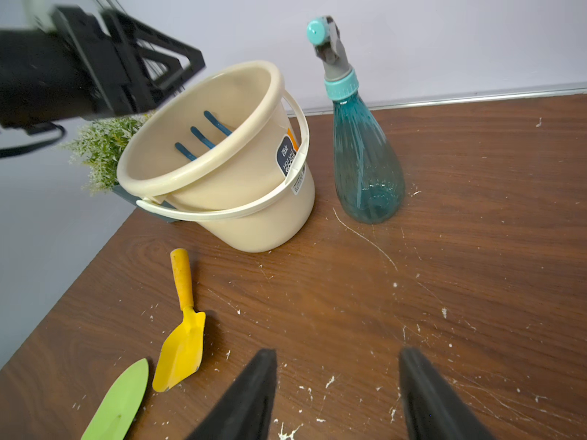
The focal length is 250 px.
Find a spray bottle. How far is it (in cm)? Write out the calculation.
Location: (369, 182)
Opposite edges: (342, 44), (377, 222)
Size in pixels = √((377 − 342)² + (222 − 44)²) = 181 px
Physical size ≈ 20.3 cm
Distance = focal length × physical size / size in pixels = 250 × 20.3 / 181 = 28.0 cm
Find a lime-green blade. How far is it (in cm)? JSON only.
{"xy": [110, 424], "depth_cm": 31.4}
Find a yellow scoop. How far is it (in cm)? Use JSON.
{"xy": [181, 352], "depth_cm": 33.6}
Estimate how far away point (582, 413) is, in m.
0.19
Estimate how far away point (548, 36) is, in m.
0.34
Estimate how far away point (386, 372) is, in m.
0.25
